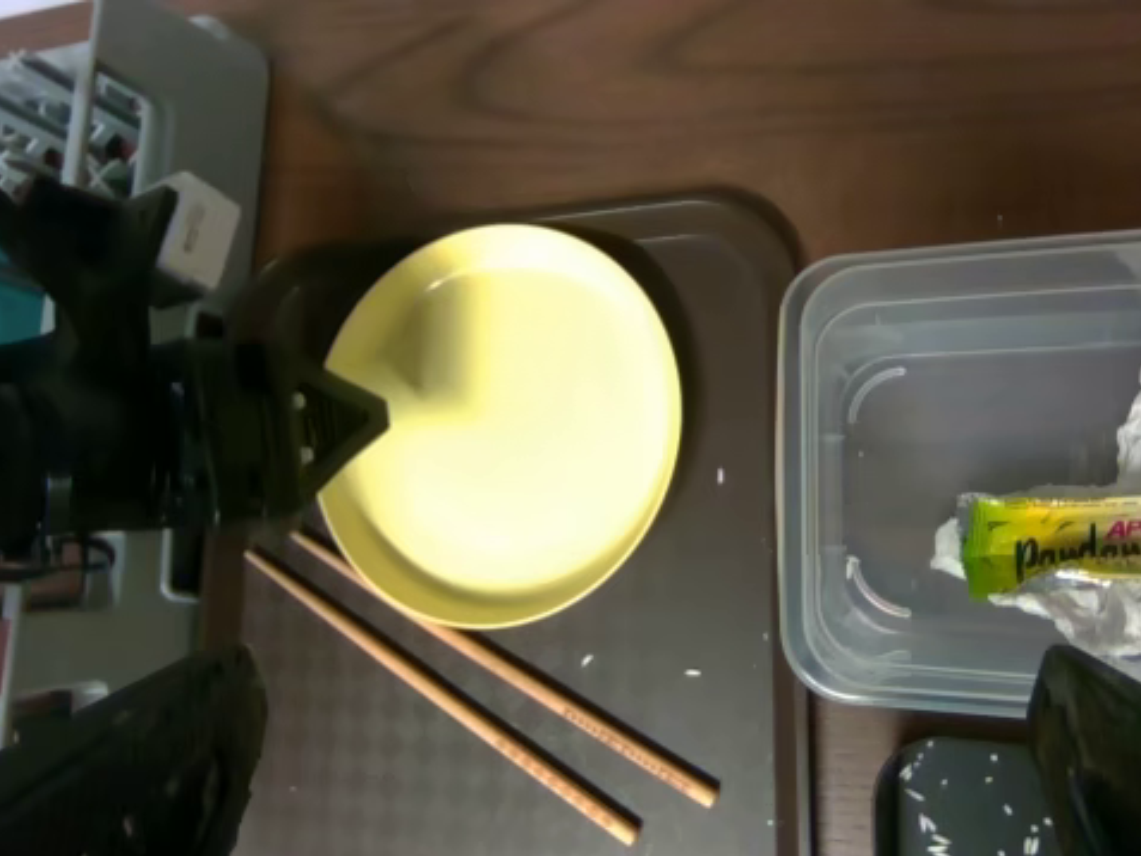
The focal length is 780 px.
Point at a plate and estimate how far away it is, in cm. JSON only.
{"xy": [491, 510], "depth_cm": 36.7}
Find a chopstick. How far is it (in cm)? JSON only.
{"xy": [513, 749], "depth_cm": 34.5}
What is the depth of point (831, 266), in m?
0.235
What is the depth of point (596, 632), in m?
0.345
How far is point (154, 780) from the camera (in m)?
0.076
